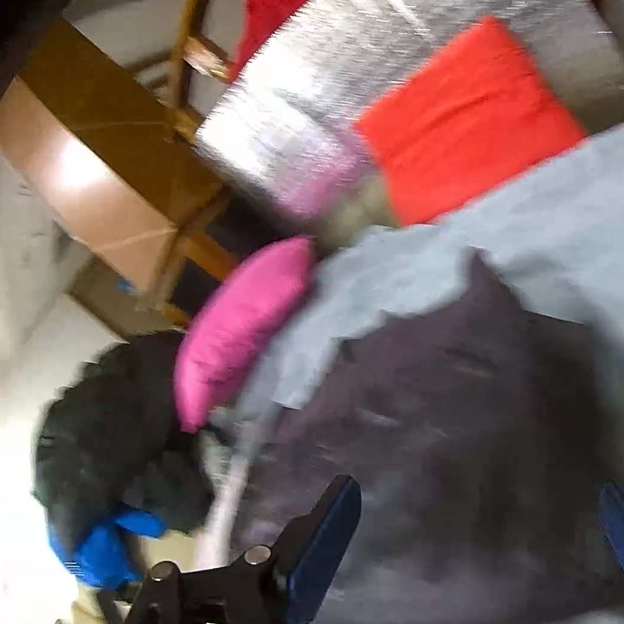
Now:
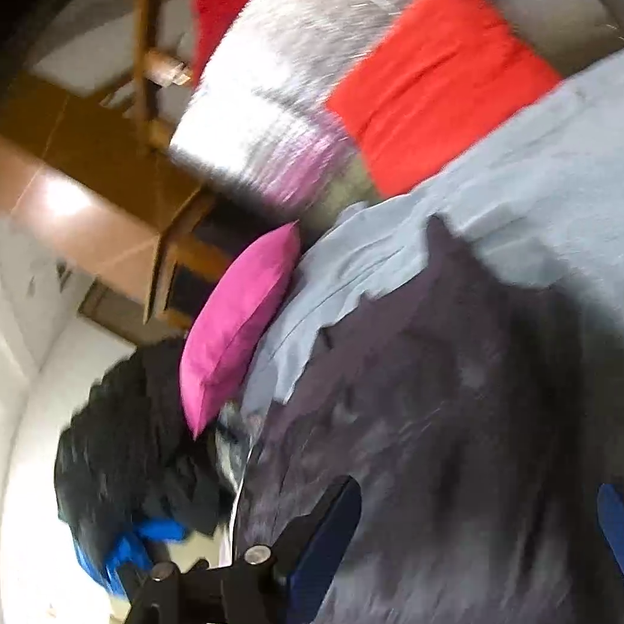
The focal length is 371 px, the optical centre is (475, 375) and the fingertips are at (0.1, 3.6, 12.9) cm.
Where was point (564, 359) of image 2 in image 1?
[578, 382]
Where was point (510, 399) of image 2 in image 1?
[525, 414]
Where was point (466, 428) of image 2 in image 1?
[479, 437]
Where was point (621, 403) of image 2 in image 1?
out of view
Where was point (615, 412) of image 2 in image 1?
out of view
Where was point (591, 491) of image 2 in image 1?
[595, 493]
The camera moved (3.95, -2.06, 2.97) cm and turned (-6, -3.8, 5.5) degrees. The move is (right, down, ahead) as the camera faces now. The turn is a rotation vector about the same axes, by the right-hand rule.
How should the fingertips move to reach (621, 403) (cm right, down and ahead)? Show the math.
In image 1: out of view, so can't triangulate
Depth ≈ 17.9 cm
Right of the camera ≈ 7.4 cm
Down from the camera ≈ 1.5 cm
From the fingertips = (right, down, depth) − fingertips = (7.4, 1.5, 17.9) − (0.1, 3.6, 12.9) = (7.3, -2.1, 5.0) cm
Between the fingers? no
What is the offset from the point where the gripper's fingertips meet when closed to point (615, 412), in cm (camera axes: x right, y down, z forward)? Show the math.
In image 1: out of view, so can't triangulate
Depth ≈ 17.9 cm
Right of the camera ≈ 7.2 cm
Down from the camera ≈ 1.9 cm
From the fingertips = (right, down, depth) − fingertips = (7.2, 1.9, 17.9) − (0.1, 3.6, 12.9) = (7.1, -1.7, 5.0) cm
Between the fingers? no
